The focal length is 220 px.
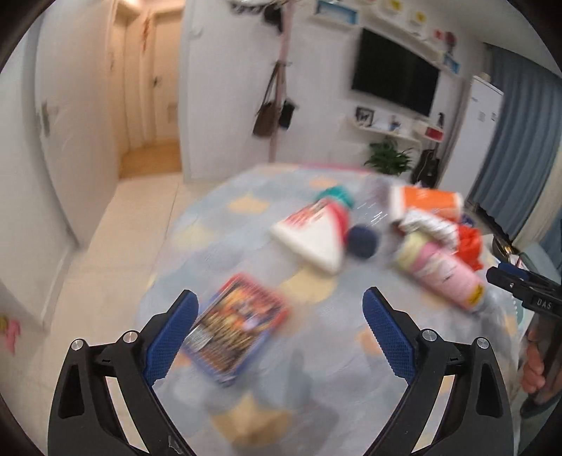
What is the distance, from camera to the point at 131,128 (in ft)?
7.184

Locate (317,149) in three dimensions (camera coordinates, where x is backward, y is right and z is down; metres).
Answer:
(-1.815, 0.320, -0.740)

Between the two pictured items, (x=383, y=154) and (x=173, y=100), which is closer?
(x=383, y=154)

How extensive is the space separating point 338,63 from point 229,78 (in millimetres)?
865

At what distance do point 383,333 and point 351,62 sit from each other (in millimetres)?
1949

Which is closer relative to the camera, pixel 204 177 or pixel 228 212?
pixel 228 212

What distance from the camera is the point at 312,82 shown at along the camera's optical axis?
4.550ft

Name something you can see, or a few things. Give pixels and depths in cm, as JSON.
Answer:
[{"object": "pink bottle", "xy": [443, 270], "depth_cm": 20.6}, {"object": "white-and-red wedge box", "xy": [313, 235], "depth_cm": 24.4}, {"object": "flat colourful packet", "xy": [235, 326], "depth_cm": 17.5}]

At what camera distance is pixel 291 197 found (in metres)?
0.362

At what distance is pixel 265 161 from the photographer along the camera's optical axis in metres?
1.785

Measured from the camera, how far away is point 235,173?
1800 millimetres

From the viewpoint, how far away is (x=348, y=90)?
57.73 inches

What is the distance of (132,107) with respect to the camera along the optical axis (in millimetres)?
2014

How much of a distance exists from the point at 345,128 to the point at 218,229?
1829 millimetres

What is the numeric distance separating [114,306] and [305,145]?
6.028 ft

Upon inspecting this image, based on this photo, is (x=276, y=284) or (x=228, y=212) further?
(x=228, y=212)

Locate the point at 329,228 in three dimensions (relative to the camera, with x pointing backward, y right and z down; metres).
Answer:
(-0.246, 0.056, -0.004)

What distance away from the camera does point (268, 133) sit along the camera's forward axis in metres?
1.333
